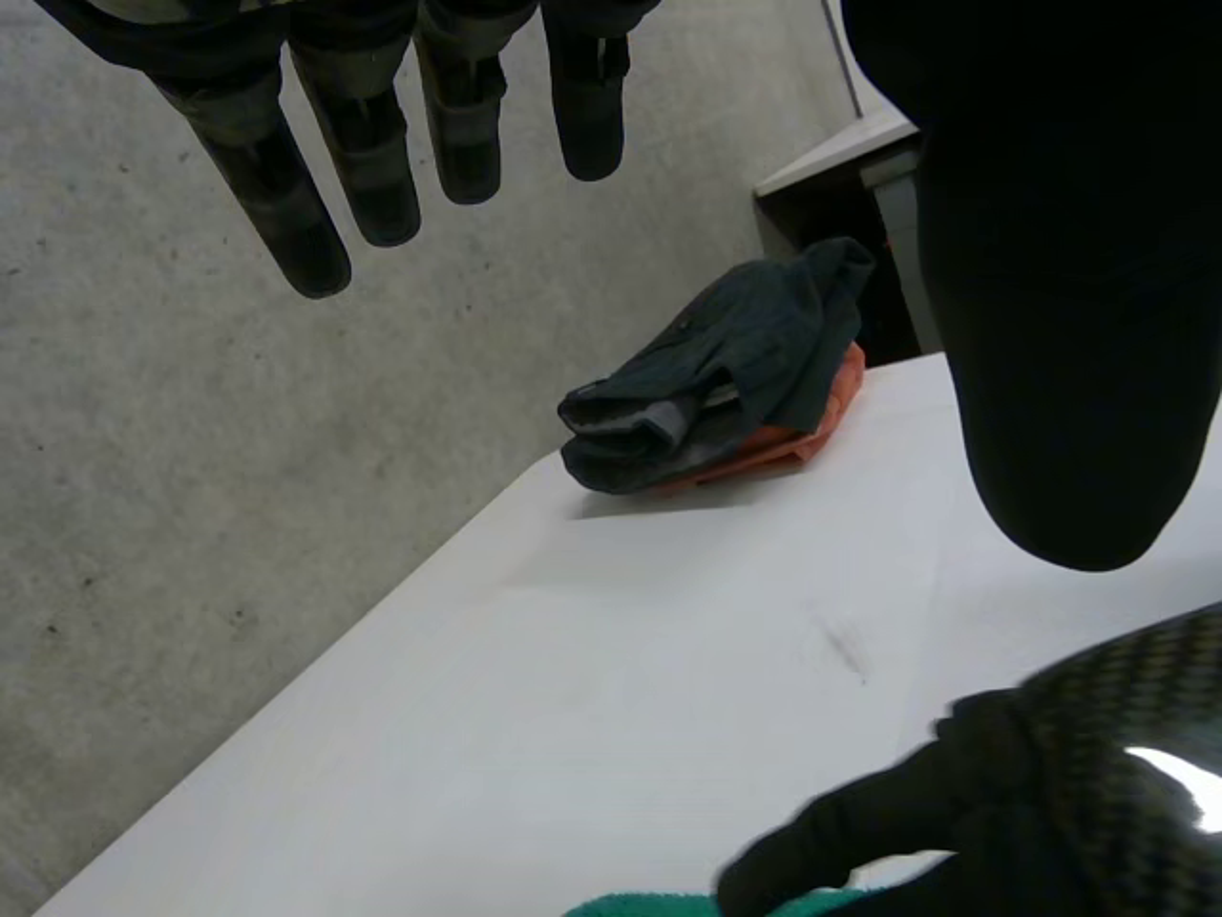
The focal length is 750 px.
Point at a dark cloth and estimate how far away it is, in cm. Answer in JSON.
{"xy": [749, 358], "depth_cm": 53.8}
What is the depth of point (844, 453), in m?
0.59
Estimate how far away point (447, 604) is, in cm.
66.2
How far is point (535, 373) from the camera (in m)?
1.00
